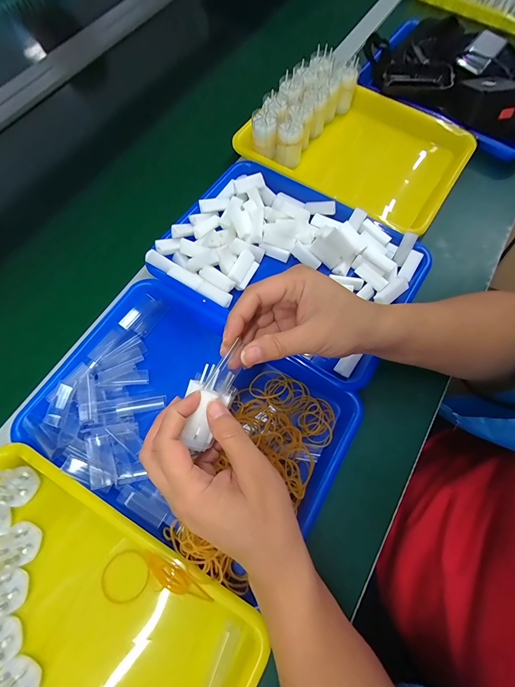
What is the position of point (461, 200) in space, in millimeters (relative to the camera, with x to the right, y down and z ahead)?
(324, -226, 492)

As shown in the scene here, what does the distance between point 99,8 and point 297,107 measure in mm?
1260

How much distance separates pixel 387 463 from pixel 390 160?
1.877 ft

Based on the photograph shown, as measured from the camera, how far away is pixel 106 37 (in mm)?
1013

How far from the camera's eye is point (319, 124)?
52.0 cm

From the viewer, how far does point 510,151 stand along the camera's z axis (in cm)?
50.8

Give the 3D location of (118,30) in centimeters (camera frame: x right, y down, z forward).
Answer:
(-43.8, -98.4, 99.8)

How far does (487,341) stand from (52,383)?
1.555 feet

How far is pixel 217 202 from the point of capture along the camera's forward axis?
0.46 metres

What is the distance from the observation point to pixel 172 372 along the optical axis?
38.8 centimetres

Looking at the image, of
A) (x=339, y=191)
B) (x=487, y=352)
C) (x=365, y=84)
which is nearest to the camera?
(x=487, y=352)

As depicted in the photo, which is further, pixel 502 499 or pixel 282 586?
pixel 502 499

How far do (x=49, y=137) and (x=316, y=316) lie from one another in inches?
62.63

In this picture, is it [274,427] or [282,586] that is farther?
[274,427]

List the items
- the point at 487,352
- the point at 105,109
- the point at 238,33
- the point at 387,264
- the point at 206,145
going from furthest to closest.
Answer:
the point at 105,109, the point at 238,33, the point at 206,145, the point at 387,264, the point at 487,352

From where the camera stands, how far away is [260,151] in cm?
49.2

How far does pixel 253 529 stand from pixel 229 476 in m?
0.04

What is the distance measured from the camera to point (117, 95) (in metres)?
1.26

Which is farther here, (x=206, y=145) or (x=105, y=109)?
(x=105, y=109)

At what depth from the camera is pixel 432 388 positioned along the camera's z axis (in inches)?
15.02

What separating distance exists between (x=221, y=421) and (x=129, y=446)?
0.15 m

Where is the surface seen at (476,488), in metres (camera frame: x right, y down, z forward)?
(0.231, 0.153, 0.321)

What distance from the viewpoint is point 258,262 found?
0.44 meters
